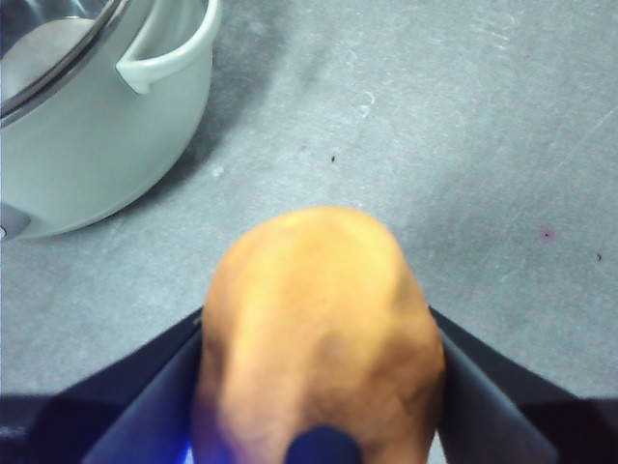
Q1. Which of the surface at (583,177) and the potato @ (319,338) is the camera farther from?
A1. the surface at (583,177)

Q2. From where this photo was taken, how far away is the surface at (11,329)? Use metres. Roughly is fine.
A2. 0.30 metres

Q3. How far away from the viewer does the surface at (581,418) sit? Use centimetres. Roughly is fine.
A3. 6 centimetres

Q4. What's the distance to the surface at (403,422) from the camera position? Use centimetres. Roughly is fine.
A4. 8 centimetres

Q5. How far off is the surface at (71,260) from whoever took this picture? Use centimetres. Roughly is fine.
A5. 31 centimetres

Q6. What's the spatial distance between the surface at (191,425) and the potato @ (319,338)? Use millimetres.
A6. 45 millimetres

